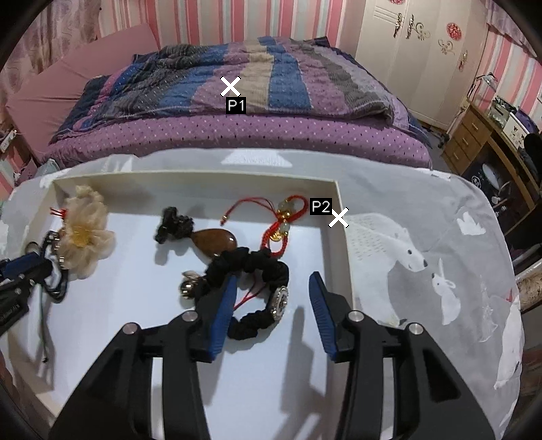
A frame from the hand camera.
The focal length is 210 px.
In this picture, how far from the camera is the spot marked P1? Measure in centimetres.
76.6 cm

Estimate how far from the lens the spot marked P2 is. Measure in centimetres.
14.4 cm

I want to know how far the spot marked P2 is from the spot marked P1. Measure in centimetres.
89.2 cm

